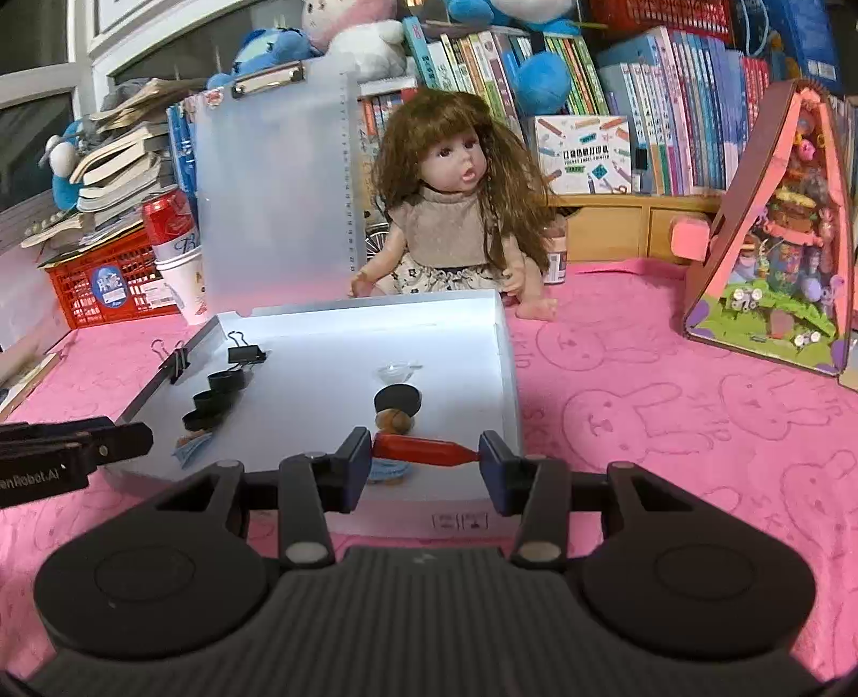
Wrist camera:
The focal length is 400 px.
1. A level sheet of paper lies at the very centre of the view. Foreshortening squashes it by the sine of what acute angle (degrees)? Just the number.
32
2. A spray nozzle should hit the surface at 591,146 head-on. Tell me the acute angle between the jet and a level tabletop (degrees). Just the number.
3
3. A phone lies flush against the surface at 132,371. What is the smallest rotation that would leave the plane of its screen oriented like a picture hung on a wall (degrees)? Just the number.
90
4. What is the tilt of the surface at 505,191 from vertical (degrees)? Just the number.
16
